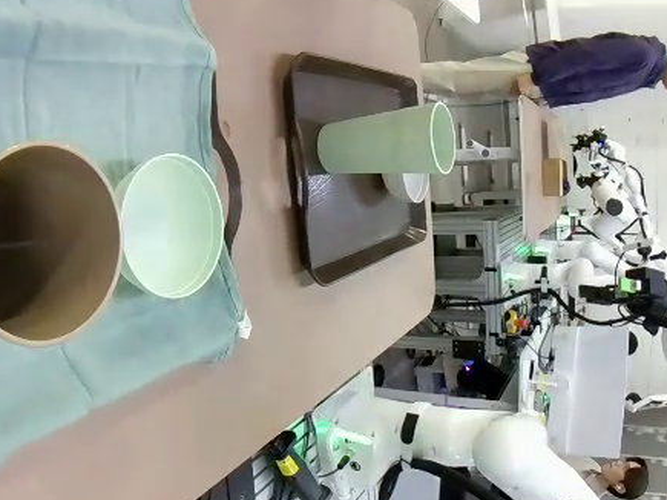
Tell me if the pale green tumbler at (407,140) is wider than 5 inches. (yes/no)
no
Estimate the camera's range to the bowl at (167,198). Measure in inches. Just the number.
16.4
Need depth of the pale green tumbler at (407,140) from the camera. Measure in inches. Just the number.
24.2
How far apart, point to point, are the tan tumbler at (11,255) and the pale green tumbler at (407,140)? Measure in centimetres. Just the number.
45.1
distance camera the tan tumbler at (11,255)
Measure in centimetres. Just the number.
28.3
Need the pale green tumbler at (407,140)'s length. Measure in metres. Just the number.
0.171
